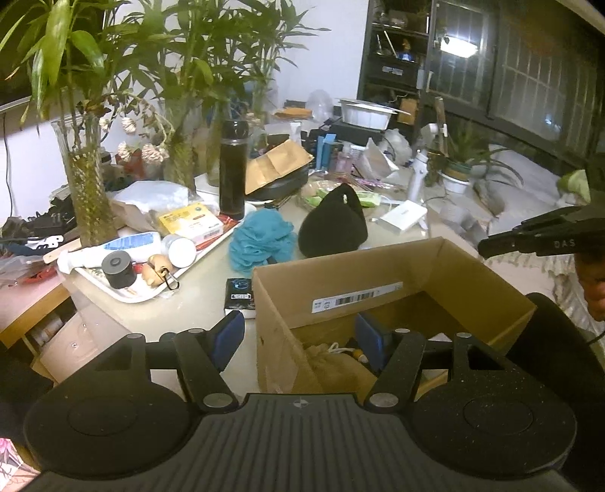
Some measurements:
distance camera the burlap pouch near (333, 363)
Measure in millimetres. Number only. 313
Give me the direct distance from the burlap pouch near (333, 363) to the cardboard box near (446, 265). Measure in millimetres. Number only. 195
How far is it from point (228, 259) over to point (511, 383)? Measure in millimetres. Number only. 522
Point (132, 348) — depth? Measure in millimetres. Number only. 79
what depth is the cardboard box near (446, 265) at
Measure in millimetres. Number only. 338
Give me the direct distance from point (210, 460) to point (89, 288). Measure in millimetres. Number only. 522
